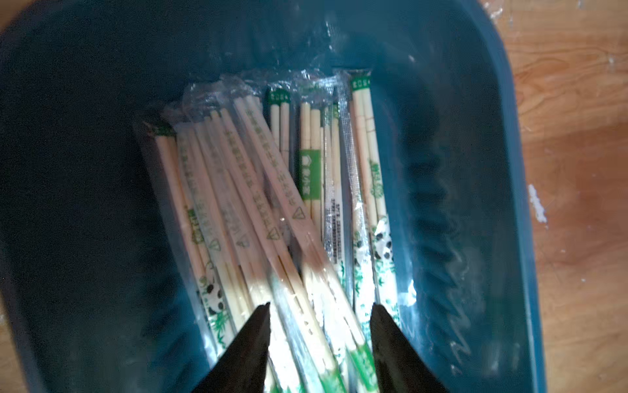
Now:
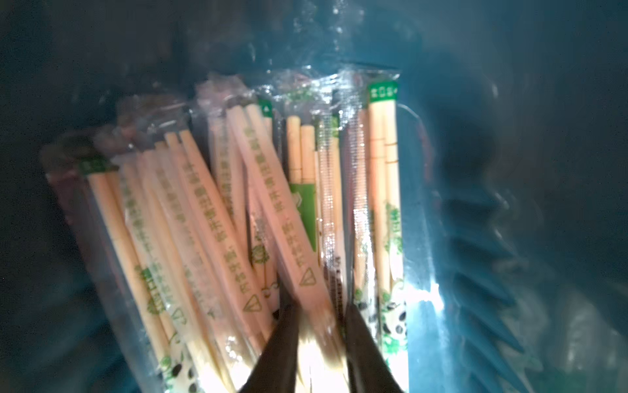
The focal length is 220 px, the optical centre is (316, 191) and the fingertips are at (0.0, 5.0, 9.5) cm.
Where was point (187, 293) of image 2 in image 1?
[222, 228]
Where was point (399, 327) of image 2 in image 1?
[387, 254]
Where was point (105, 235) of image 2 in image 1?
[166, 182]
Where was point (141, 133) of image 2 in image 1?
[195, 109]
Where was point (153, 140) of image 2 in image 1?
[203, 114]
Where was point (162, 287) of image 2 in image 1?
[203, 222]
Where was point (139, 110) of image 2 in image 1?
[194, 93]
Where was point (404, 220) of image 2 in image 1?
[383, 175]
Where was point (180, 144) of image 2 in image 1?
[220, 118]
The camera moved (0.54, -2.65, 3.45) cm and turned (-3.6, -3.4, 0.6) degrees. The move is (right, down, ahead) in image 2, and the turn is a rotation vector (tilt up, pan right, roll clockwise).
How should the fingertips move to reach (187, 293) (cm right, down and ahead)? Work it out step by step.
In image 1: (222, 228)
Lens distortion: small
Corrected for the turn = (222, 228) rotated by (3.6, 3.4, -0.6) degrees = (238, 214)
Disparity in y = 214 - 293 = -79 px
Pixels from centre = 214 - 191 = 23 px
Depth = (focal length · move down - pixels from centre · move ahead) / disparity = (220 · (-2.65) - 23 · 3.45) / (-79) = (-583 - 79.35) / (-79) = -662.35 / (-79) = 8.4 cm
Right of the camera ≈ -4.9 cm
Down from the camera ≈ 3.7 cm
From the fingertips = (right, down, depth) - fingertips = (-4.9, 3.7, 8.4) - (0.0, 5.0, 9.5) = (-4.9, -1.3, -1.1) cm
Between the fingers? maybe
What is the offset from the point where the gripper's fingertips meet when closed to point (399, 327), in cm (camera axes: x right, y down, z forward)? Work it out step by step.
In image 1: (387, 254)
Lens distortion: small
Corrected for the turn = (387, 254) rotated by (3.6, 3.4, -0.6) degrees = (401, 240)
Disparity in y = 240 - 327 = -87 px
Pixels from centre = 240 - 191 = 49 px
Depth = (focal length · move down - pixels from centre · move ahead) / disparity = (220 · (-2.65) - 49 · 3.45) / (-87) = (-583 - 169.05) / (-87) = -752.05 / (-87) = 8.6 cm
Right of the camera ≈ 3.3 cm
Down from the camera ≈ 5.0 cm
From the fingertips = (right, down, depth) - fingertips = (3.3, 5.0, 8.6) - (0.0, 5.0, 9.5) = (3.3, 0.0, -0.9) cm
Between the fingers? maybe
